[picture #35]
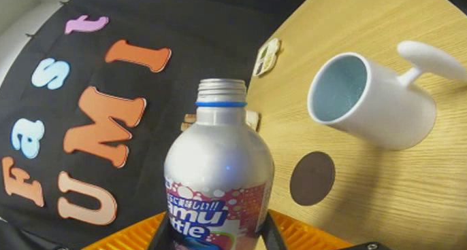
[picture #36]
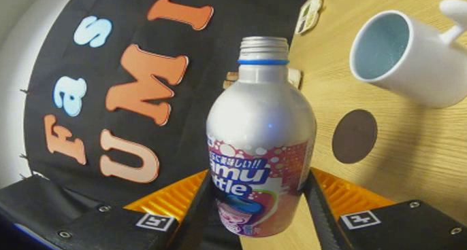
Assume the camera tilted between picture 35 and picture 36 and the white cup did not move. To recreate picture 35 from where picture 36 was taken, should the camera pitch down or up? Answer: up
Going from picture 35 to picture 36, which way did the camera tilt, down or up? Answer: down
